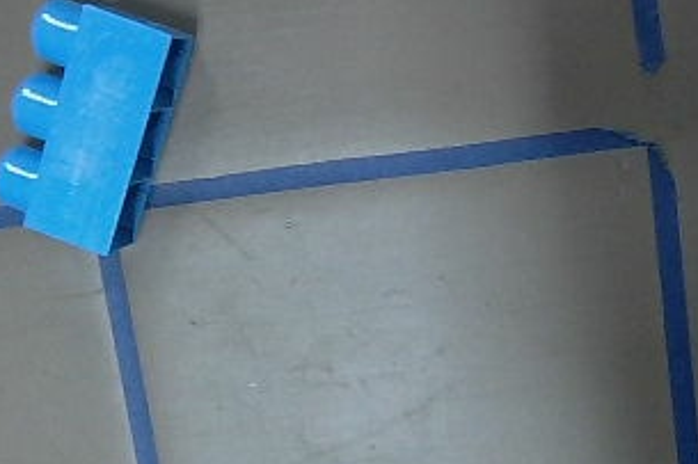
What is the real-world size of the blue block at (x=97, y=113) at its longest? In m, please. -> 0.093 m
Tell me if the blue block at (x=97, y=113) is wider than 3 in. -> No
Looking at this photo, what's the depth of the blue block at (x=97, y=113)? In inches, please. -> 16.5 in
